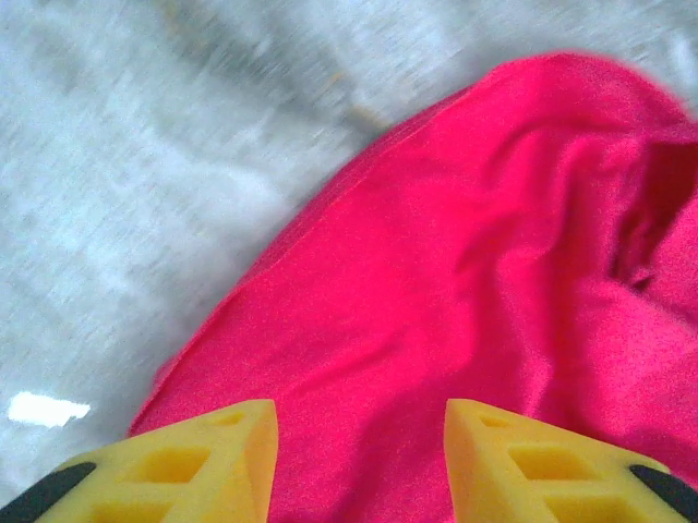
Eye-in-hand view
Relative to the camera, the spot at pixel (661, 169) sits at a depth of 8 inches.
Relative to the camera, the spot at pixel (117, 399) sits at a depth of 6 inches.
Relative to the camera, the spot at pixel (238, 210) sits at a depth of 6 inches.
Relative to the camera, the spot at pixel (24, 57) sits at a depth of 5 inches.
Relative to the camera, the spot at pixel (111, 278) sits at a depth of 6 inches.
